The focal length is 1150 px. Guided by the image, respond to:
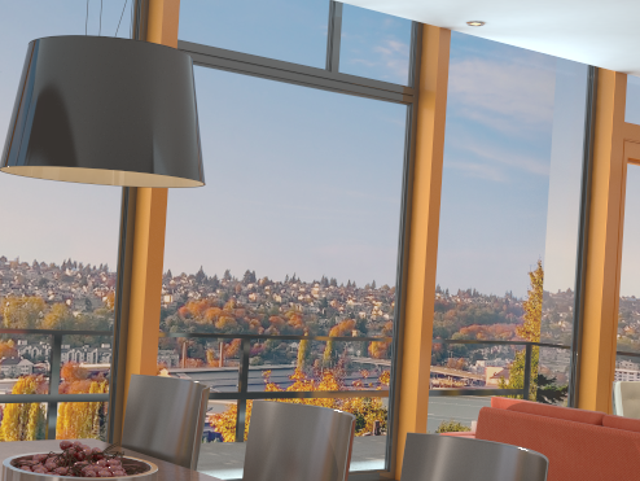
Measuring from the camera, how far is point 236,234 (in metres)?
7.18

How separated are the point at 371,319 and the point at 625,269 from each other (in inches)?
107

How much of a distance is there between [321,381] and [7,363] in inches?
88.7

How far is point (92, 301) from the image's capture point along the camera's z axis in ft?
21.5

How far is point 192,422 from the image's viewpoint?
4.05m

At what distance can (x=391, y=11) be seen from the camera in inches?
300

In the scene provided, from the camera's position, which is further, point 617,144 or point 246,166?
point 617,144

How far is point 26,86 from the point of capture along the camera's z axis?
9.82ft

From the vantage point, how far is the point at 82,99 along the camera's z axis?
2.90 metres

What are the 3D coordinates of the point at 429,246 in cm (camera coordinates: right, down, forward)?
(75, 5, 797)

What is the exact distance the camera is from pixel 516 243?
8829mm

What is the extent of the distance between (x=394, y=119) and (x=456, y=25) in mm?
761

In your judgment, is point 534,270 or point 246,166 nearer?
point 246,166

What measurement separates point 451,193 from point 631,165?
6.60 ft

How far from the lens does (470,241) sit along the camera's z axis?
8.51m

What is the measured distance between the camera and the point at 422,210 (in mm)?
8005

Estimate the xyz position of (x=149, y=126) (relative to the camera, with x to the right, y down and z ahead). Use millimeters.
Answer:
(-438, -293, 2937)

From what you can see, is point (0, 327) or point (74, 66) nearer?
point (74, 66)

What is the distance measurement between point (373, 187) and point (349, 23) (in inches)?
43.7

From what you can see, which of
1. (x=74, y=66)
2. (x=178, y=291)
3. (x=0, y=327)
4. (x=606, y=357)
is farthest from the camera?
(x=606, y=357)

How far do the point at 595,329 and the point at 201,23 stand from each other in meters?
4.17

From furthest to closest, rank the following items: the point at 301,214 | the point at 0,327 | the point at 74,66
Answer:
the point at 301,214, the point at 0,327, the point at 74,66

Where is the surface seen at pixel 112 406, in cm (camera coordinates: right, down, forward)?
(-121, 97, 662)
